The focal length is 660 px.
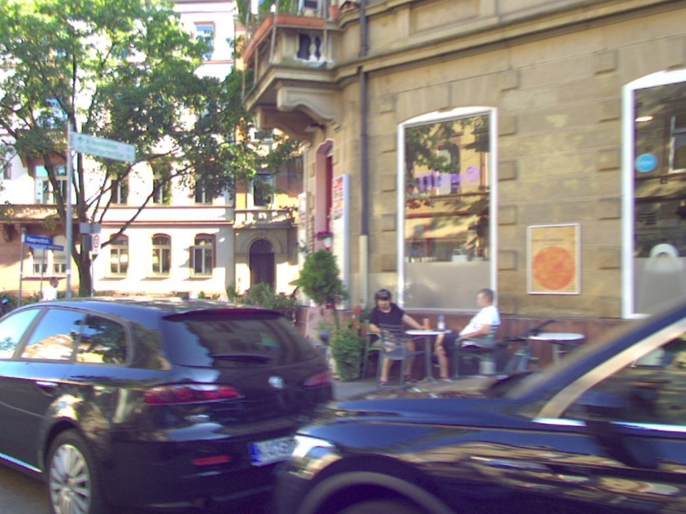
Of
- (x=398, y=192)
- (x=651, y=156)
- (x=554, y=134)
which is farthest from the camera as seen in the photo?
(x=398, y=192)

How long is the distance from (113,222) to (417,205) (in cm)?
2850

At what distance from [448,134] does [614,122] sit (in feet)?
11.8

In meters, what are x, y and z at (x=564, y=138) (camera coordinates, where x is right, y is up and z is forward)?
(2.76, 1.45, 8.79)

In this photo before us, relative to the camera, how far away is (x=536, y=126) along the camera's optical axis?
9.00 meters

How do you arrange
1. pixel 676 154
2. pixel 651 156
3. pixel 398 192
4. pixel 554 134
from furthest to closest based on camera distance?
pixel 676 154 > pixel 398 192 > pixel 554 134 > pixel 651 156

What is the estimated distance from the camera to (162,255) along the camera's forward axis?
118 ft

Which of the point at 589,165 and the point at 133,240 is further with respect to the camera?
the point at 133,240

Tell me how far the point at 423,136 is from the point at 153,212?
26.6 m

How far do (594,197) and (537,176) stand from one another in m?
0.75

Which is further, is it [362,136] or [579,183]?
[362,136]

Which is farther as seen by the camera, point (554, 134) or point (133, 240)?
point (133, 240)

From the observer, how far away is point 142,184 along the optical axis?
29137 millimetres

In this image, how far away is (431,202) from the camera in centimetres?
1106

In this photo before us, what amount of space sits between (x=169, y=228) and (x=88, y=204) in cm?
691

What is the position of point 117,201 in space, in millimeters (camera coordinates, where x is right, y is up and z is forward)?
(-12635, 3059, 35911)

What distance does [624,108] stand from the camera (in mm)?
8497

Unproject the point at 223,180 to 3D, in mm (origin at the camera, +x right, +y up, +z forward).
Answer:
(-4365, 2718, 23822)

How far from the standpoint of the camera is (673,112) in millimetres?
10713

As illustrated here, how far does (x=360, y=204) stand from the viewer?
10.4m

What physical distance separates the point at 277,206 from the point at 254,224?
1.61 meters

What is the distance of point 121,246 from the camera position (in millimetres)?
36198

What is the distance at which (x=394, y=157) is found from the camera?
33.4 feet
